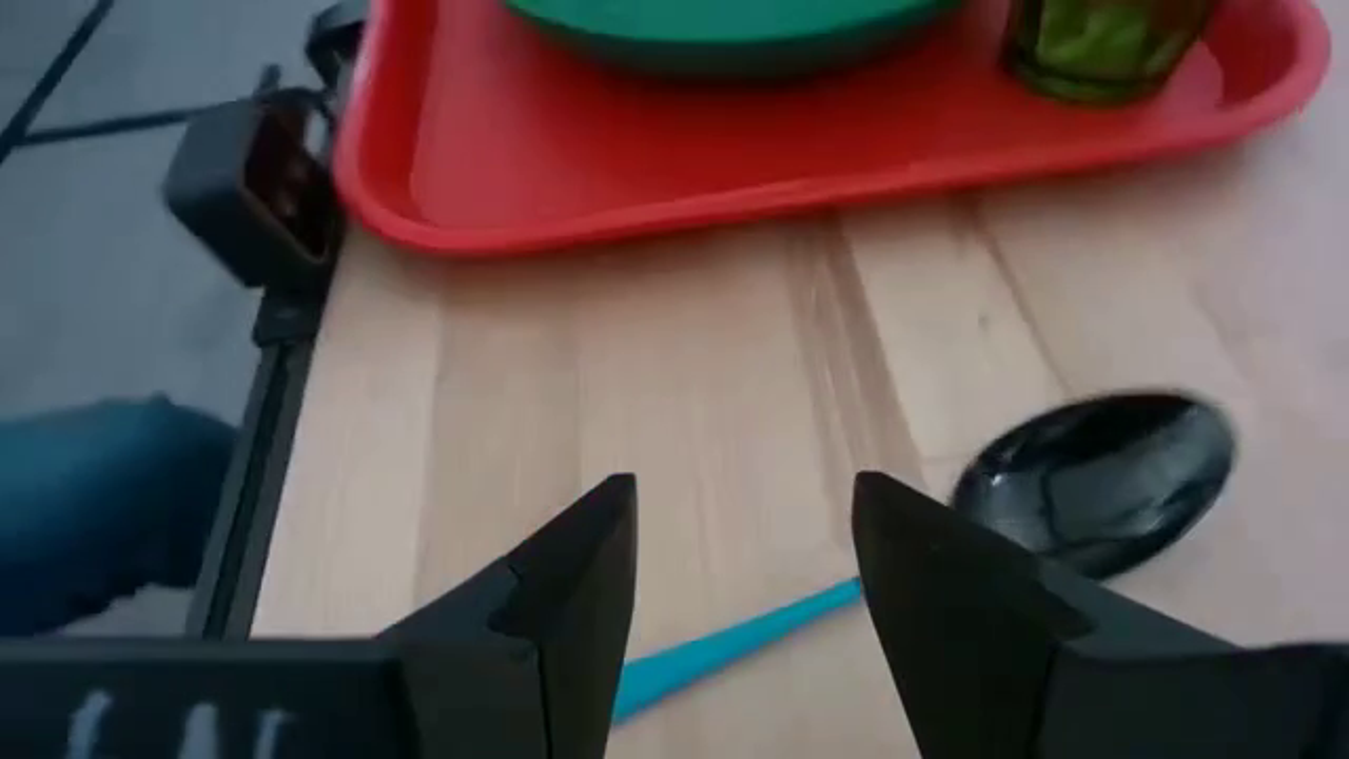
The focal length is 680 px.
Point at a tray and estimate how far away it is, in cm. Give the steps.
Pixel: (549, 180)
Opposite edges: (344, 127), (1263, 127)
Apparent span = 1263 - 344 = 919 px
Physical span ≈ 31.9 cm
Distance from the camera = focal length · physical span / apparent span = 680 · 31.9 / 919 = 23.6 cm
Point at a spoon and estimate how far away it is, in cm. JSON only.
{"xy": [1097, 475], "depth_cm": 15.7}
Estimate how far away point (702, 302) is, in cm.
22.3
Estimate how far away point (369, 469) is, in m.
0.203
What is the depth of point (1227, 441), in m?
0.152
